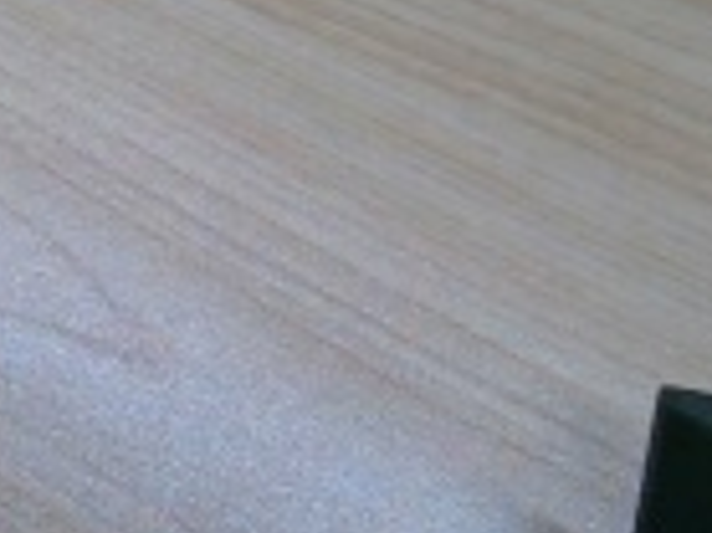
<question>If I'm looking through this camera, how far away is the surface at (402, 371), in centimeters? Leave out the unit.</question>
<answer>11.8</answer>
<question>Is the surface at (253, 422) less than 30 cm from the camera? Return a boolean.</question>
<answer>True</answer>
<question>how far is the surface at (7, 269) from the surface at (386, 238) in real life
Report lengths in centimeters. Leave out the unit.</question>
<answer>4.2</answer>
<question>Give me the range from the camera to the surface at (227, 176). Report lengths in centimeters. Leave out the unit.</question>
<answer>12.8</answer>
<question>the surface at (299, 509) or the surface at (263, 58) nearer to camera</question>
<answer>surface at (299, 509)</answer>
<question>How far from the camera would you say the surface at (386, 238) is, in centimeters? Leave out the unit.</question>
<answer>12.7</answer>
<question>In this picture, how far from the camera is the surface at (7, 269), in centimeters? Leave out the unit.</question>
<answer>11.6</answer>
